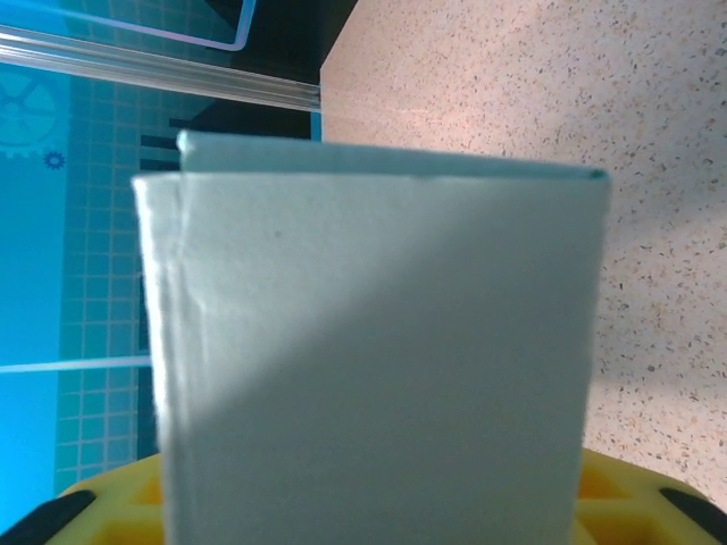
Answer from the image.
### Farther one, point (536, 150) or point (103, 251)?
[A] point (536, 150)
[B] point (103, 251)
B

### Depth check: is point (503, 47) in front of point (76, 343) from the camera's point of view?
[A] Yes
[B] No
A

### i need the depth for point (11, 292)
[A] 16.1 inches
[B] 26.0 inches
B

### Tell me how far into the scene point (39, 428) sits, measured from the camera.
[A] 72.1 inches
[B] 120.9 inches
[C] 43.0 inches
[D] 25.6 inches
D

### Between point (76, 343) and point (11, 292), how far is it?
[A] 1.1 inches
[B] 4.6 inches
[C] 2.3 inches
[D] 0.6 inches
B

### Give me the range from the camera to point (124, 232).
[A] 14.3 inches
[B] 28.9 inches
B

